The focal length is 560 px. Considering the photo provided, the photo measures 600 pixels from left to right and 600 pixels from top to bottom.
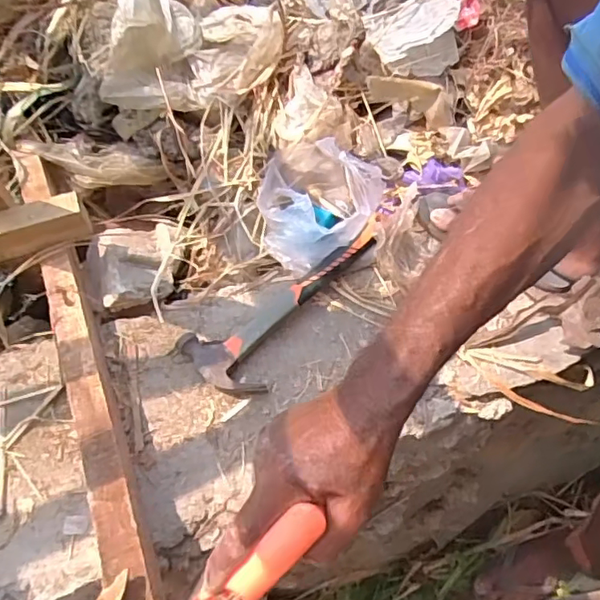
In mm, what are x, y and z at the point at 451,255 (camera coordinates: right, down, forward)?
(106, -33, 381)

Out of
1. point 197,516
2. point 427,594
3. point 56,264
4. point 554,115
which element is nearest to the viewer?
point 554,115

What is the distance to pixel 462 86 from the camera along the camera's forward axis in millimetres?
898

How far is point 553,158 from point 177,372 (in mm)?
538

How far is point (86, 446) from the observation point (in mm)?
638

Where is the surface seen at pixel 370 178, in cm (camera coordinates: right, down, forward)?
(9.6, -16.5, 73.3)

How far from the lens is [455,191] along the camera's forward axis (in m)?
0.839

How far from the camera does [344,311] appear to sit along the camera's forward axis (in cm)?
77.3

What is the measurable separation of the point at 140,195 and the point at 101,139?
0.110m

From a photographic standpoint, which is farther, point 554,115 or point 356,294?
point 356,294

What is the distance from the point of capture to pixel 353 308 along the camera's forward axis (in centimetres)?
77.4

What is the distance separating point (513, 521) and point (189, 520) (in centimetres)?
80.1

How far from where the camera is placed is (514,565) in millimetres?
1175

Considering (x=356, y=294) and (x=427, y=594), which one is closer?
(x=356, y=294)

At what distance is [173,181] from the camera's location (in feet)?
2.988

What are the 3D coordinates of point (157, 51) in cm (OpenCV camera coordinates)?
(-22.5, -39.6, 86.4)

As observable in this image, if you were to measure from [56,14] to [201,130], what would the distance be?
301 mm

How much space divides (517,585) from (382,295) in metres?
0.771

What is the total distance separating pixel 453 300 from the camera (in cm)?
37.2

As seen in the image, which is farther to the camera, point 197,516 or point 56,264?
point 56,264

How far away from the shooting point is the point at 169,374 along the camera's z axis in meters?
0.739

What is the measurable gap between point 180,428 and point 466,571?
78.4cm

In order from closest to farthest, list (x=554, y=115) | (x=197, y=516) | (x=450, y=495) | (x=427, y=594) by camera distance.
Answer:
(x=554, y=115)
(x=197, y=516)
(x=450, y=495)
(x=427, y=594)
